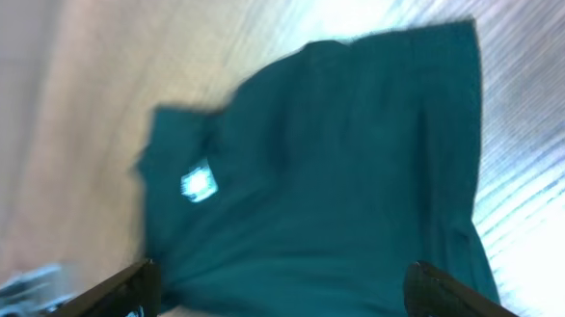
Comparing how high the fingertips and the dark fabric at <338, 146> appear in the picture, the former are lower.
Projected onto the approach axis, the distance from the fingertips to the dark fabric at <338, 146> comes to 209 mm.
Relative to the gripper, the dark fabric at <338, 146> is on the right.
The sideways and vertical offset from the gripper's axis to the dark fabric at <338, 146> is 54 mm right and 41 mm down.
